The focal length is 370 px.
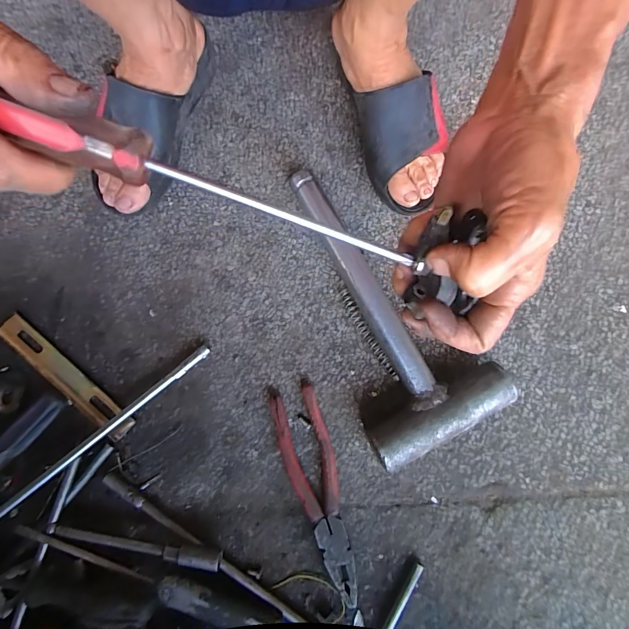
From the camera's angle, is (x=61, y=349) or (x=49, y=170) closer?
(x=49, y=170)

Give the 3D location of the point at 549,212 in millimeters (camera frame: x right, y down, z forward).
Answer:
(95, -41, 148)

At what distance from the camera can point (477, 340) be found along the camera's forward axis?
201mm

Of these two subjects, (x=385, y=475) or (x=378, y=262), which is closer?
(x=385, y=475)

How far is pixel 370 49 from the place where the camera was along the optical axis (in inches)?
13.45

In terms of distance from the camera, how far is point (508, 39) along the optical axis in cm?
19.5

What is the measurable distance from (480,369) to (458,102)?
0.332 meters

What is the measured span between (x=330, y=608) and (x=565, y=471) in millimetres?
263

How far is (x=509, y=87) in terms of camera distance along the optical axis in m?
0.184

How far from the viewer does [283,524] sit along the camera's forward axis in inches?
13.91

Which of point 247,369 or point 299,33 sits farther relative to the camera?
point 299,33

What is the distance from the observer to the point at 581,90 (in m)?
0.168

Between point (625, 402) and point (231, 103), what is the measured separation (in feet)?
1.820

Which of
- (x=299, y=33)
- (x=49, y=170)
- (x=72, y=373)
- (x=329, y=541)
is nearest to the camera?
(x=49, y=170)

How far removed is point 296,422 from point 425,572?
0.601 feet

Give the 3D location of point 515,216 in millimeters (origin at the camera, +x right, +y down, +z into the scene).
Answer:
(84, -41, 154)

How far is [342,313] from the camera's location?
1.316 ft

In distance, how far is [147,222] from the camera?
42.0cm

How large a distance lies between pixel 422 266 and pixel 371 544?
0.944 feet

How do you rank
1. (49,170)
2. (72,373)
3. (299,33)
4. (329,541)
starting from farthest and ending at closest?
(299,33)
(72,373)
(329,541)
(49,170)

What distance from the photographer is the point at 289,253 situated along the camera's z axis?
416 millimetres

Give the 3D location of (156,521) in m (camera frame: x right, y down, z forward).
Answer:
(-0.150, 0.197, 0.348)

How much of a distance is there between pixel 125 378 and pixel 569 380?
18.29 inches
